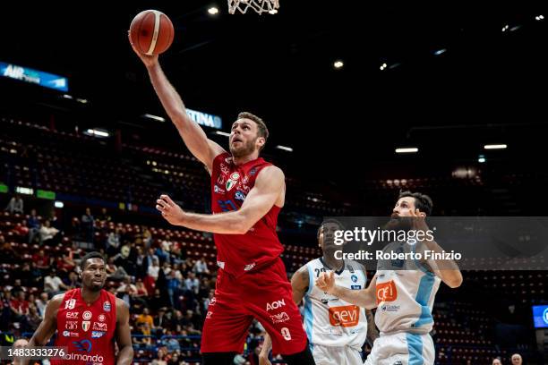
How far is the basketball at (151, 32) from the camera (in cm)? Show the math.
Endpoints: (128, 32), (174, 32)
Physical size ≈ 30.2 cm
Size in the image = 174 - 128 = 46 px
Focal length ≈ 710 px
Distance from the camera = focal length × physical size / size in the image = 710 × 30.2 / 46 = 466.1 cm
